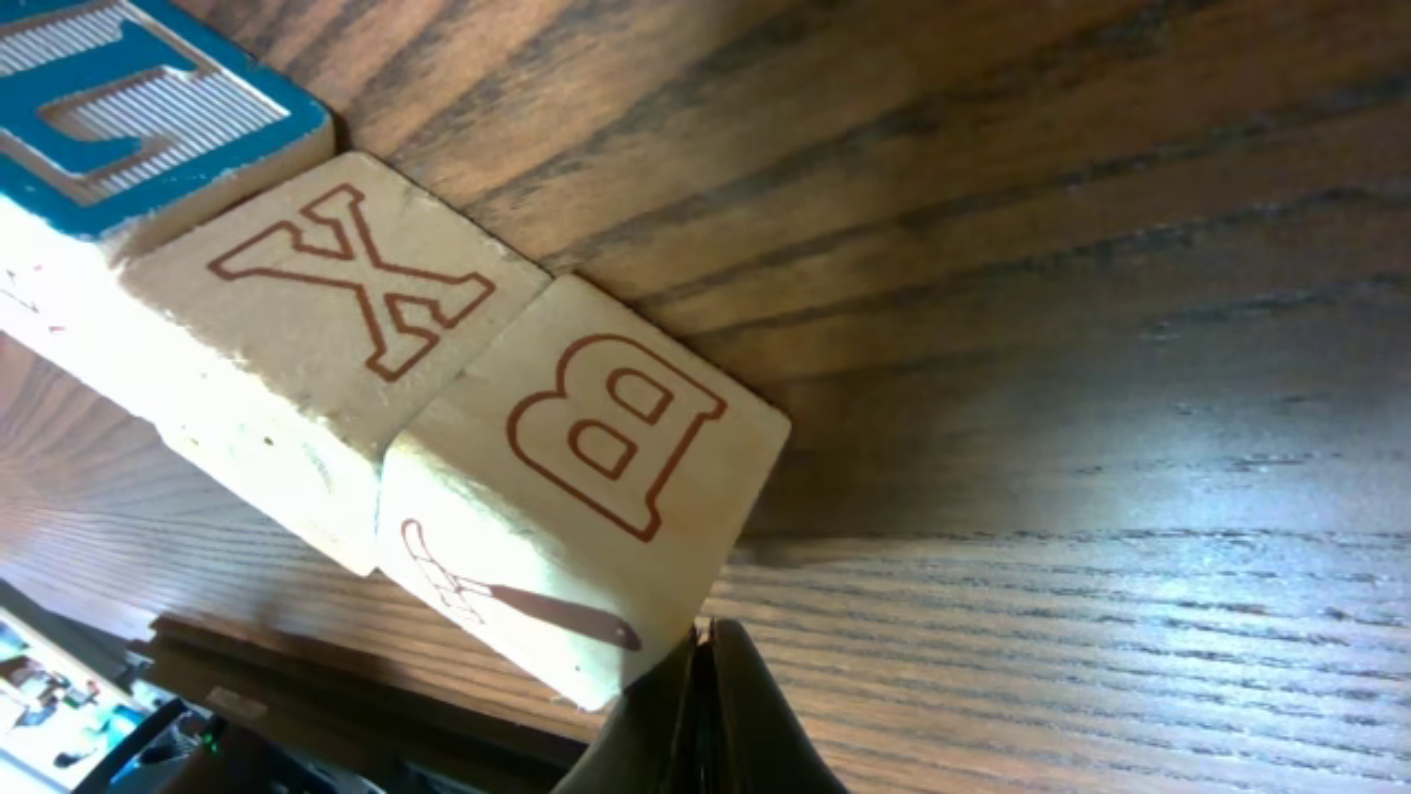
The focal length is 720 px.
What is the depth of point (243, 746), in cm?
25.9
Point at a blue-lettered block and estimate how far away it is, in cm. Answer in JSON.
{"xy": [155, 129], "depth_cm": 7.0}
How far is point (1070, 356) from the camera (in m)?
0.062
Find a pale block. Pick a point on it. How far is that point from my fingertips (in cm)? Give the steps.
Where the fingertips would meet: pixel (697, 656), depth ~ 9.5 cm
Pale block: pixel (576, 473), depth ~ 6.8 cm
Ahead = object depth - fingertip depth = 6.8 - 9.5 = -2.7 cm
Right of the fingertips ~ -1.1 cm
Down from the fingertips ~ -2.7 cm
Straight-line distance = sqrt(ahead**2 + right**2 + down**2) = sqrt((-2.7)**2 + (-1.1)**2 + (-2.7)**2) = 4.0 cm
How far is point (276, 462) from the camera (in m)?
0.074
